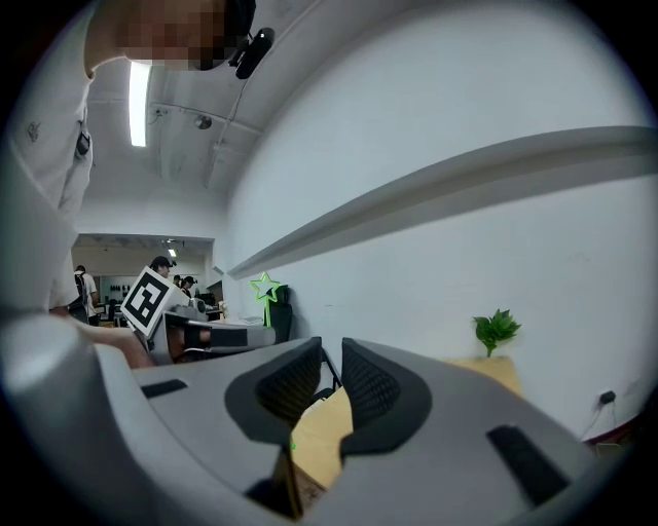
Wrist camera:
**Question:** Give the depth of the spot at (x=217, y=140) relative to the camera.
**Answer:** approx. 1.567 m

**Question:** Give the depth of the spot at (x=220, y=263) relative to the camera.
**Answer:** approx. 2.609 m

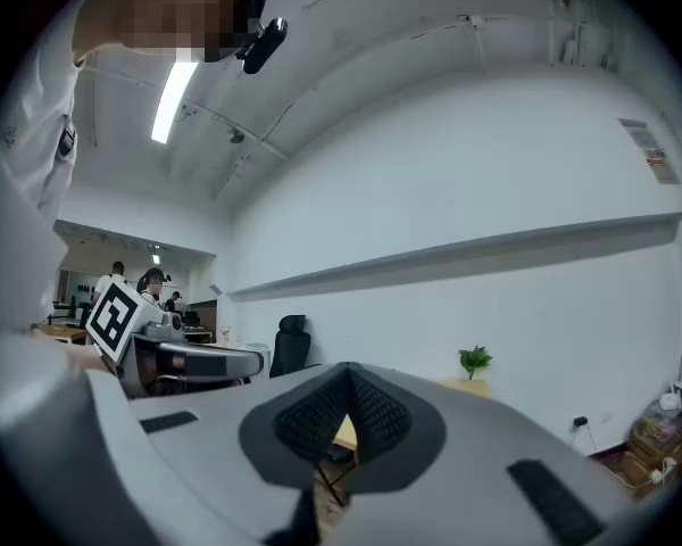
**Question:** Give the depth of the spot at (x=414, y=126) relative to the camera.
**Answer:** approx. 1.041 m

**Question:** Give the depth of the spot at (x=364, y=236) relative to the camera.
**Answer:** approx. 1.142 m

